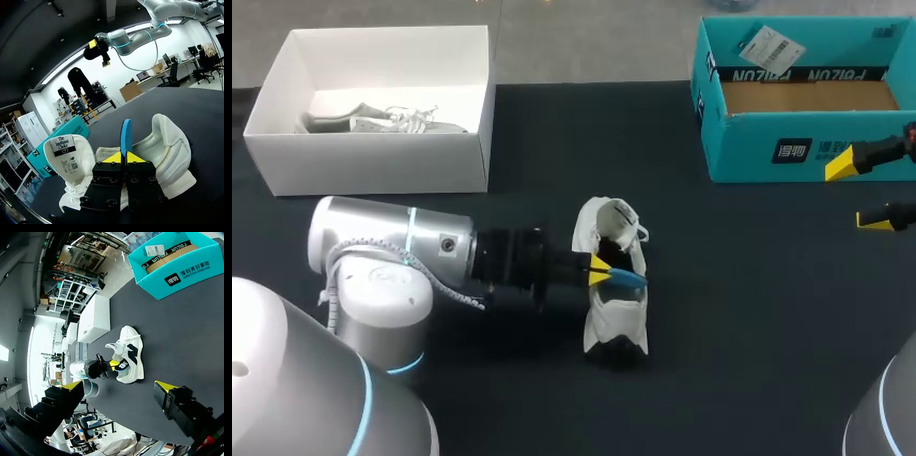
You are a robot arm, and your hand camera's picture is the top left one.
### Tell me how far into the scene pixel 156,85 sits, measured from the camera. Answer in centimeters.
295.9 centimeters

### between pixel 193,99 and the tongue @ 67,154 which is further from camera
pixel 193,99

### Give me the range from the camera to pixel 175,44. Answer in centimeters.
263.3 centimeters

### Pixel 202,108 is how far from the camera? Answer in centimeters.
21.5 centimeters

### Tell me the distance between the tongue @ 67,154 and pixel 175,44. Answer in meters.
4.505 meters

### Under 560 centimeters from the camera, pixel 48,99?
yes

